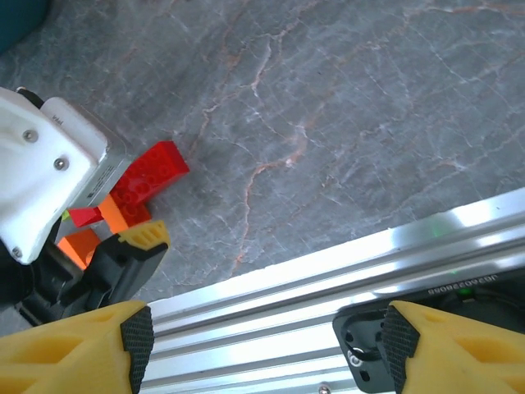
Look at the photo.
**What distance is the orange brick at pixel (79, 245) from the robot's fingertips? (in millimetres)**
The fingertips are 287 millimetres from the orange brick at pixel (79, 245).

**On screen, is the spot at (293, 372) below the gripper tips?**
Yes.

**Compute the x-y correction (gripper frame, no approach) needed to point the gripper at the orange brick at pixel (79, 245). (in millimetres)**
In the gripper's own frame, pointing the fingers straight at the orange brick at pixel (79, 245) calls for a shift of 184 millimetres left and 110 millimetres down.

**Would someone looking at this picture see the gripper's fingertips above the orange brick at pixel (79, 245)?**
No.

